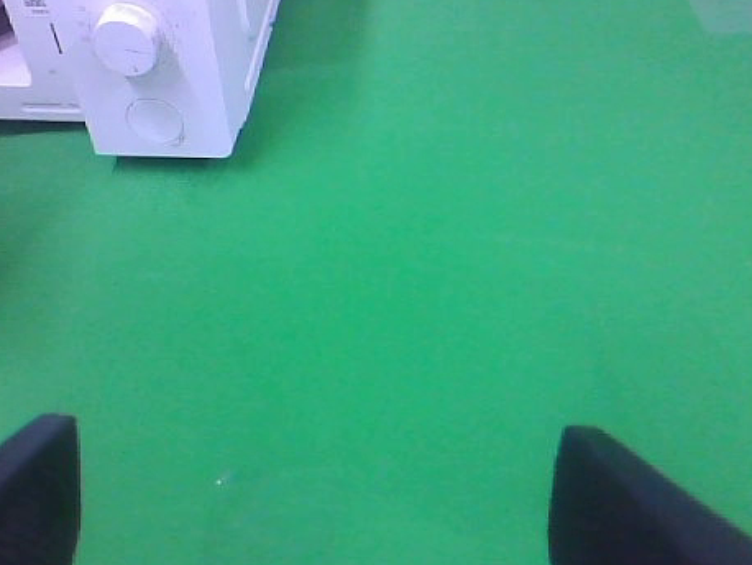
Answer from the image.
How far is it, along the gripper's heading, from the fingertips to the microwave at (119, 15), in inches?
14.3
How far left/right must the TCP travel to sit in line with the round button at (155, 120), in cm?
9.5 left
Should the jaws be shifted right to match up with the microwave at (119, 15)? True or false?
False
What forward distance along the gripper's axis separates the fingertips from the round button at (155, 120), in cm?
40.7
